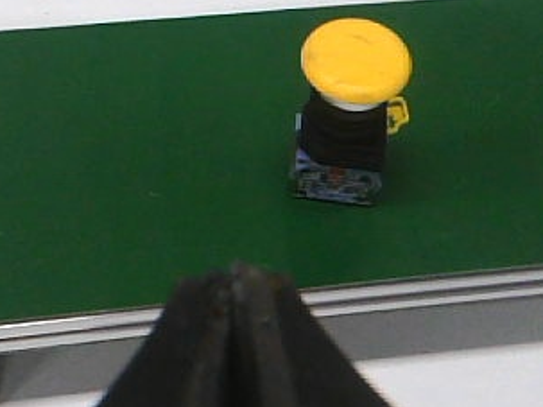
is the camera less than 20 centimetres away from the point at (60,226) no
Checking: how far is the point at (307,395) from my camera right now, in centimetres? 8.6 centimetres
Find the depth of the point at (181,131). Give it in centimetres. 36.8 centimetres
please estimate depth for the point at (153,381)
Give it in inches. 3.5 inches
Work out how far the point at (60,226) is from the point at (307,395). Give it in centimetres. 26.6 centimetres
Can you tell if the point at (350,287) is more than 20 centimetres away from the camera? yes
